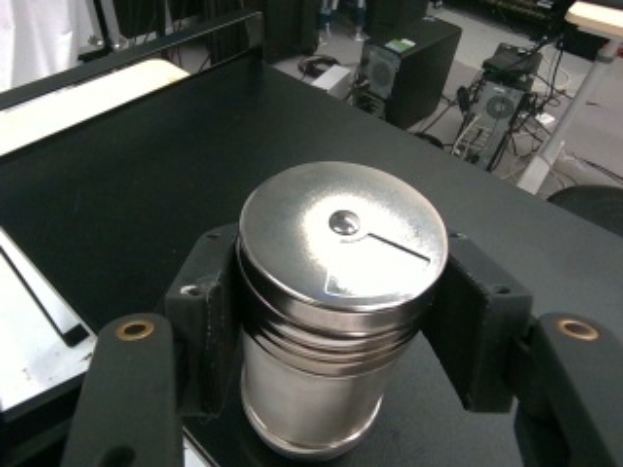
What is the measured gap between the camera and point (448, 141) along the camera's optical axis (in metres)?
1.75

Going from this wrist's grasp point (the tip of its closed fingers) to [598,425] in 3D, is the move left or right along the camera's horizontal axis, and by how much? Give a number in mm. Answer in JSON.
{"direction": "right", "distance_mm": 29}

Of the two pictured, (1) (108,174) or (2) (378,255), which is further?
(1) (108,174)

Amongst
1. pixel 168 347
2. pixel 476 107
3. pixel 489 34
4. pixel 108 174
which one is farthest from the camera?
pixel 489 34

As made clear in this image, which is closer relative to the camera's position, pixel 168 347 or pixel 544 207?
pixel 168 347

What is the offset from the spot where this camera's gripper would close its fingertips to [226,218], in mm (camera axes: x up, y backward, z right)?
(13, -87, -43)

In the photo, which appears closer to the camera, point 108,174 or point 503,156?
point 108,174

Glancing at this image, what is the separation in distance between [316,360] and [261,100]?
0.23 metres

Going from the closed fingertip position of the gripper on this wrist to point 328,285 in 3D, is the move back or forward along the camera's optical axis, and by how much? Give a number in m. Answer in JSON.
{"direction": "back", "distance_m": 0.051}

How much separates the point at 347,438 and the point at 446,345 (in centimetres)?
3.2

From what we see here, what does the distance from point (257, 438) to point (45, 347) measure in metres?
0.24

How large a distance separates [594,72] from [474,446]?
1513 mm

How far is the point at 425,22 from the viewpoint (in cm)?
161.6

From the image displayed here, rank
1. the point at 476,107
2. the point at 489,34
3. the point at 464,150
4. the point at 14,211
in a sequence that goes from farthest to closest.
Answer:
the point at 489,34 → the point at 464,150 → the point at 476,107 → the point at 14,211

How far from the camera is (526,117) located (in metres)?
1.79

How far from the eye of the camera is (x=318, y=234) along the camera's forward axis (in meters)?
0.07

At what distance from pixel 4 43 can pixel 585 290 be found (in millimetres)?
1705

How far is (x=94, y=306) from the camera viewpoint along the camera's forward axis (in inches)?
6.36

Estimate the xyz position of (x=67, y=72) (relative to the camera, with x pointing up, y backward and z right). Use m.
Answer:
(0.085, -0.216, -0.130)

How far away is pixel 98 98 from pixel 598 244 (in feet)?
1.86

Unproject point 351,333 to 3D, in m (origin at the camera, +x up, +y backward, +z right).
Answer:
(-0.015, -0.063, 0.006)

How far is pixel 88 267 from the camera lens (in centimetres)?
17.4

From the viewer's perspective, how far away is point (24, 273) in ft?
1.11

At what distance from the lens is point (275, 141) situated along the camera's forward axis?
0.24 meters

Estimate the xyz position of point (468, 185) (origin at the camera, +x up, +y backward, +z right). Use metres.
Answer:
(0.026, -0.233, 0.084)

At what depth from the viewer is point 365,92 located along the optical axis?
1.58 metres

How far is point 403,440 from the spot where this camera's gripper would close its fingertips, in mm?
72
